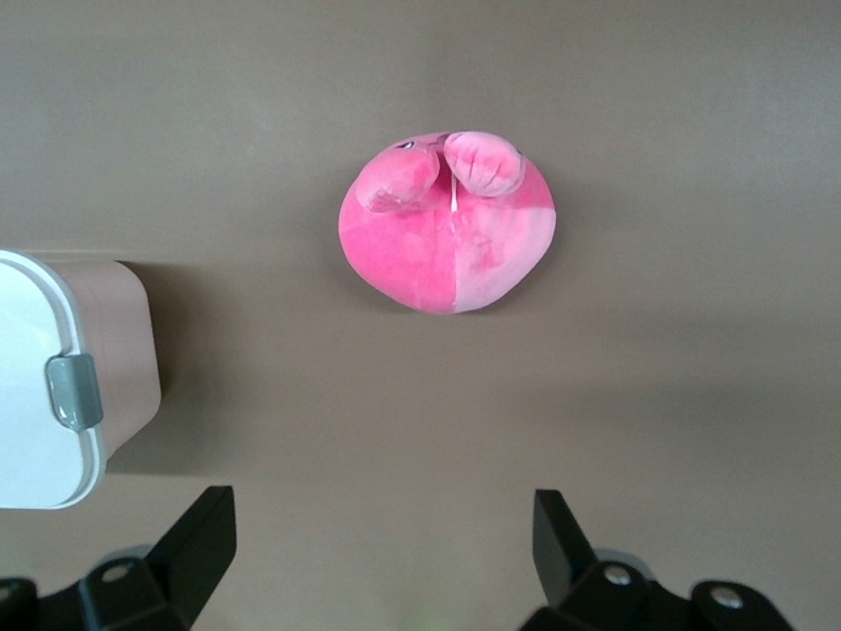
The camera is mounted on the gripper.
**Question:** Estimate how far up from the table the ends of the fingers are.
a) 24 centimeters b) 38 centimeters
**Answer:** b)

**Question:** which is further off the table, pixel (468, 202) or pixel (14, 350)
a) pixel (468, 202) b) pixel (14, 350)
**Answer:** b)

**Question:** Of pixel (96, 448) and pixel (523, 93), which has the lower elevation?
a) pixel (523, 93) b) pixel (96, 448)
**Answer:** a)

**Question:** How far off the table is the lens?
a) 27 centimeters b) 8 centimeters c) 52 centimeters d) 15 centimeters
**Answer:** c)

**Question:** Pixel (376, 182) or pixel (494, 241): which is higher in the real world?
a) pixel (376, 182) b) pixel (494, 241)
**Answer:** a)

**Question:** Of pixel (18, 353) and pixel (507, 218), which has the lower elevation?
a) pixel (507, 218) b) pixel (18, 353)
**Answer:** a)

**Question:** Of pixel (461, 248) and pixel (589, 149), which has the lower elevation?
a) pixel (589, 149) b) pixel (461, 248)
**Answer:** a)

